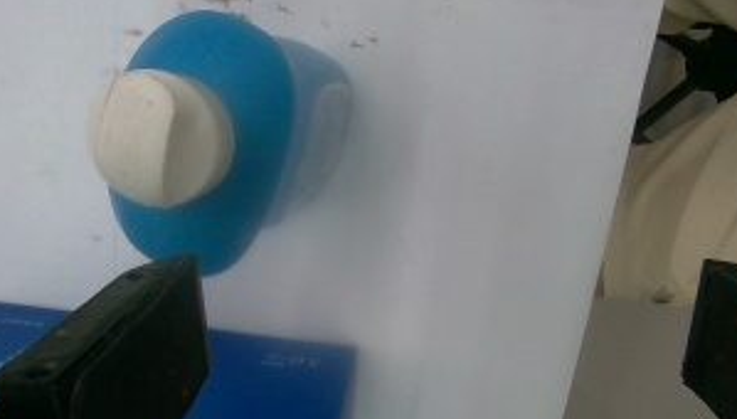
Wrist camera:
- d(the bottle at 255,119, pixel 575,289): 0.258 m
